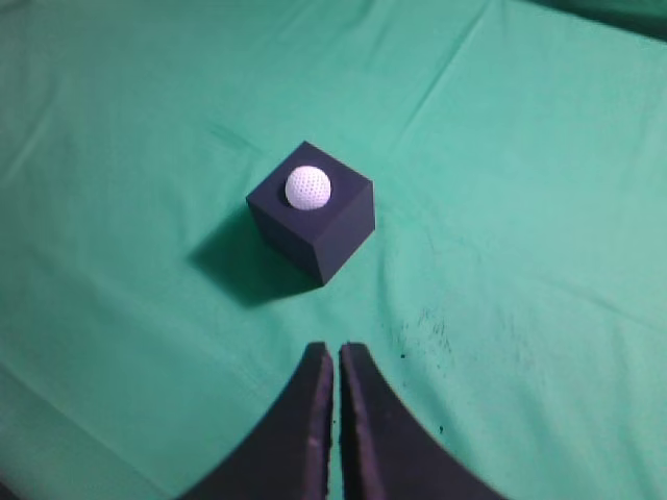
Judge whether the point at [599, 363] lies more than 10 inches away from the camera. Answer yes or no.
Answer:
Yes.
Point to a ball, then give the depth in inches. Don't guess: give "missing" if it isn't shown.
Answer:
[310, 188], 17.2 inches
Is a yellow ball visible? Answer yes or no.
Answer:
No.
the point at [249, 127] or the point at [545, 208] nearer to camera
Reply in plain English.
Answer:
For the point at [249, 127] versus the point at [545, 208], closer to the camera is the point at [545, 208].
